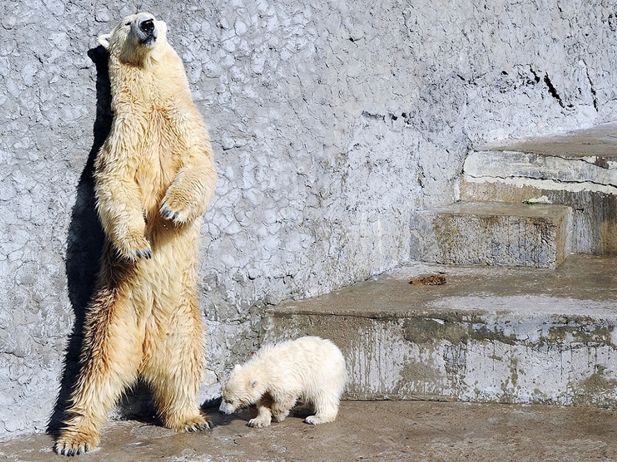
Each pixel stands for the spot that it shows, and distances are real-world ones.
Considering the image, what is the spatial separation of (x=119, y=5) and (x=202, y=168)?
2.60ft

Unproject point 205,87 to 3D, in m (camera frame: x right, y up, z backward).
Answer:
(-0.46, 0.65, -7.21)

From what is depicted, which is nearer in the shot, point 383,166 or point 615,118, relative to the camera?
point 383,166

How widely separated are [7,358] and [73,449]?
20.3 inches

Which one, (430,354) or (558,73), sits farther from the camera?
(558,73)

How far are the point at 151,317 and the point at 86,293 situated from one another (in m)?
0.35

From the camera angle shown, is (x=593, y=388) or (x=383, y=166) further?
(x=383, y=166)

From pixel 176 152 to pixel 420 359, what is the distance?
1590 millimetres

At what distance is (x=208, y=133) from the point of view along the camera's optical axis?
6.99 m

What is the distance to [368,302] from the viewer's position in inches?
303

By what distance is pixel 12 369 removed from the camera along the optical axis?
655cm

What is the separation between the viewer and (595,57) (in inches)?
505

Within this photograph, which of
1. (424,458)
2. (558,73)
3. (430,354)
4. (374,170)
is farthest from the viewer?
(558,73)

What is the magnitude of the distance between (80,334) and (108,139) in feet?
2.98

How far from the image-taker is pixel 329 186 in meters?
8.25

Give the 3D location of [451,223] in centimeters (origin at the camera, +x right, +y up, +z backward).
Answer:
(81, 5, -906)

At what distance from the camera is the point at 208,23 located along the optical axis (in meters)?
7.12

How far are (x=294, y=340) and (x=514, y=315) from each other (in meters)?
0.98

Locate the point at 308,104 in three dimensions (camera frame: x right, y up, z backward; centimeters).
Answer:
(0, 63, -796)

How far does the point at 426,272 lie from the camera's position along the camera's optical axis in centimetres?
880

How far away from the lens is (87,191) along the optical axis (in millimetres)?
6776

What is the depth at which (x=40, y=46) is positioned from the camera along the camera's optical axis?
21.0 ft

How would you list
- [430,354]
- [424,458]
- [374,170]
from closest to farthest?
[424,458]
[430,354]
[374,170]
